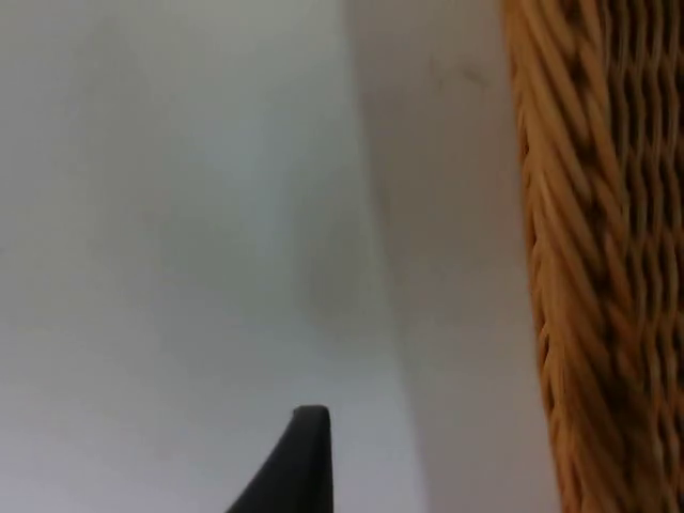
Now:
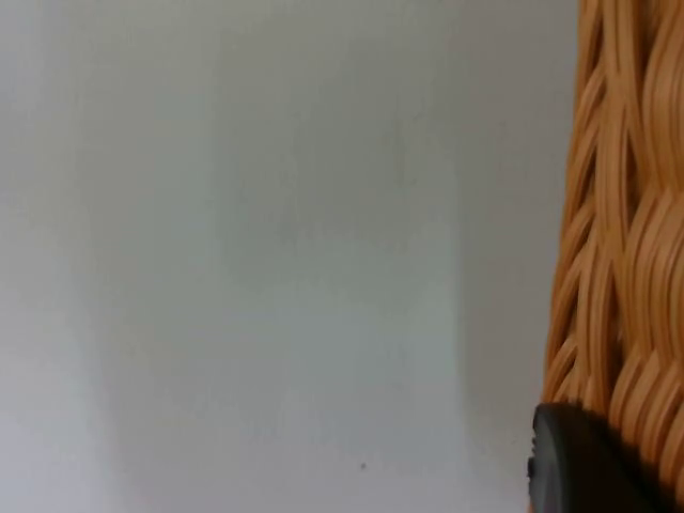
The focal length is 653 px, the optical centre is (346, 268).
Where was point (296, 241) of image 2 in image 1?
[181, 453]
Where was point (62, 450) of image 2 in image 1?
out of view
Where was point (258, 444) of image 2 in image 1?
out of view
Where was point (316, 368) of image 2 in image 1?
out of view
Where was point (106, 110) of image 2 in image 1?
out of view
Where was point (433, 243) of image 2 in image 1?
[364, 425]
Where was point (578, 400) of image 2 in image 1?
moved
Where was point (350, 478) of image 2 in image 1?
out of view
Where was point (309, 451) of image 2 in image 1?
out of view
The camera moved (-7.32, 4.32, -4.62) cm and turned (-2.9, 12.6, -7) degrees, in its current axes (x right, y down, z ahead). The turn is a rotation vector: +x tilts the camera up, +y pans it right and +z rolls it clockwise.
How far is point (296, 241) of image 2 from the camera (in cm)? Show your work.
Match in image 1: (181, 453)
Lens distortion: small
Corrected for the turn = (181, 453) rotated by (2.9, -12.6, 7) degrees = (-2, 400)
Parallax in x = -2 - 296 = -298 px
Pixels from centre = -2 - 346 = -348 px
Depth = (focal length × move right - pixels from centre × move ahead) / parallax = (653 × (-7.32) - (-348) × (-4.62)) / (-298) = (-4779.96 - 1607.76) / (-298) = -6387.72 / (-298) = 21.4 cm
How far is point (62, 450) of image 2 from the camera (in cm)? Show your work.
Match in image 1: out of view, so can't triangulate
Estimated depth ≈ 19.7 cm
